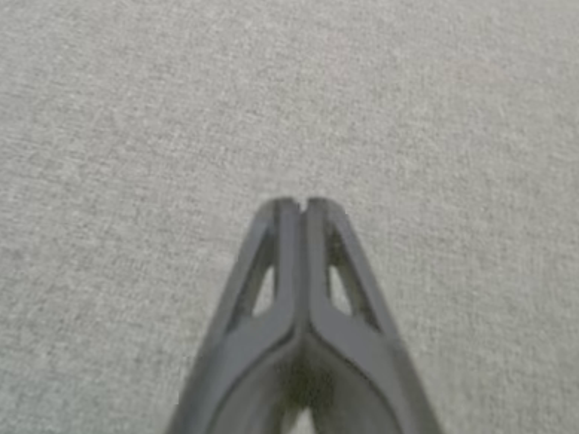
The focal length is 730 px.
Comparing the spot at pixel [368, 67] with the spot at pixel [85, 226], the object at greater depth is the spot at pixel [368, 67].
In this image, the spot at pixel [448, 330] is behind the spot at pixel [289, 326] by roughly 106 mm.
Seen from the camera, the spot at pixel [350, 92] lies at a depth of 248 mm.
The distance from the camera to the spot at pixel [128, 130] is 213 mm.
